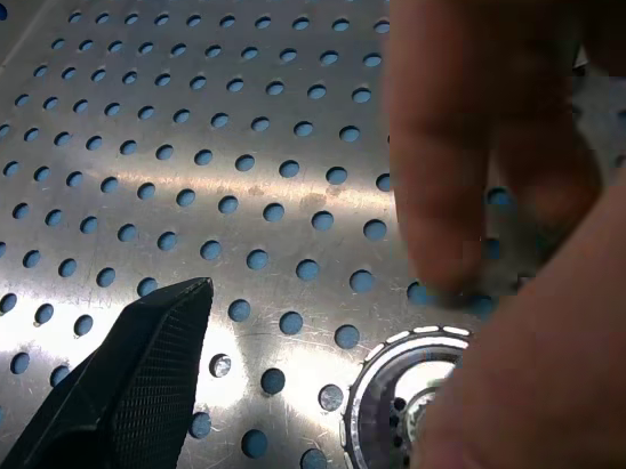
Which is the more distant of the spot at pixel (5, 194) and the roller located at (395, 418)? It's the spot at pixel (5, 194).
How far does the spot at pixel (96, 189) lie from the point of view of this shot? Its depth is about 0.162 m.
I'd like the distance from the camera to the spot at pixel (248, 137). Roughly 0.159 m from the viewpoint.
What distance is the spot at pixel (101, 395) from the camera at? It's about 0.061 m away.
